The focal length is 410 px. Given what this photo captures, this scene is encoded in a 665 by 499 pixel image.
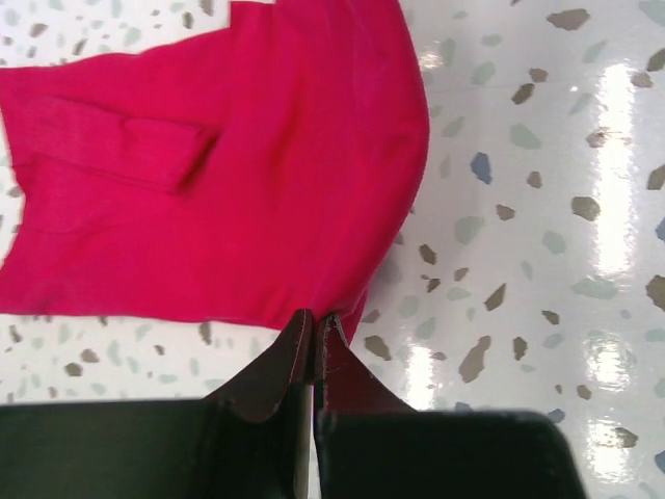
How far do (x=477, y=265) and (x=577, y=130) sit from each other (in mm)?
93

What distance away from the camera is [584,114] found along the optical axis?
0.735 ft

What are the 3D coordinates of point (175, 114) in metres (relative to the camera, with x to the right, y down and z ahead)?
(-0.124, -0.105, 0.305)

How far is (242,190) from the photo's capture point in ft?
0.932

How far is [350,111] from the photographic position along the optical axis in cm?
25.0

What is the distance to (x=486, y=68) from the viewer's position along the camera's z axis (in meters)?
0.242

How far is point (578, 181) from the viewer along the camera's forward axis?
0.225 meters

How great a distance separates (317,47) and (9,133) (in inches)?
12.03

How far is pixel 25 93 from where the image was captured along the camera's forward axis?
1.181 feet

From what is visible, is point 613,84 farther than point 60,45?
No

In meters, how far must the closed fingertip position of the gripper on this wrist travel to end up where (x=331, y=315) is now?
0.014

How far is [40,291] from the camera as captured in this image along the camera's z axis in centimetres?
35.5

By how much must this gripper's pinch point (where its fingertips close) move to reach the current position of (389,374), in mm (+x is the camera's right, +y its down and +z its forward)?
(40, 54, 111)

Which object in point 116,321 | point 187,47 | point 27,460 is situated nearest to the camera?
point 27,460

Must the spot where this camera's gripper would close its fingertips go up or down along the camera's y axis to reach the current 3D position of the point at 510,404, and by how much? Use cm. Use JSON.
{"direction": "down", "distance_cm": 6.4}

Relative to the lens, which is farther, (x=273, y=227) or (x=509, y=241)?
(x=273, y=227)

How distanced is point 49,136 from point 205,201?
0.175 metres

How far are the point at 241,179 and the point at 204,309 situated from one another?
100 millimetres

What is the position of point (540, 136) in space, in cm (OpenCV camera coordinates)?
(11.6, -6.7, 23.1)

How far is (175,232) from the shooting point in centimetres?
30.6

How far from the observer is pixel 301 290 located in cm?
26.6

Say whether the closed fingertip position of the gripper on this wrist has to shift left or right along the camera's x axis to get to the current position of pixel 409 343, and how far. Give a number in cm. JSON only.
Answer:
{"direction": "right", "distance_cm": 5.3}

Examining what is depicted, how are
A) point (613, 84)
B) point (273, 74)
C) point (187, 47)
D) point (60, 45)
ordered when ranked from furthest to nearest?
point (60, 45) → point (187, 47) → point (273, 74) → point (613, 84)

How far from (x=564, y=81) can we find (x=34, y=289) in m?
0.440

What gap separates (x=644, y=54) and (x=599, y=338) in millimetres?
155

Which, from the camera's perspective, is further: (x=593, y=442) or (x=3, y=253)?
(x=3, y=253)

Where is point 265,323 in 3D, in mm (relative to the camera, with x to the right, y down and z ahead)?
(-51, 50, 283)
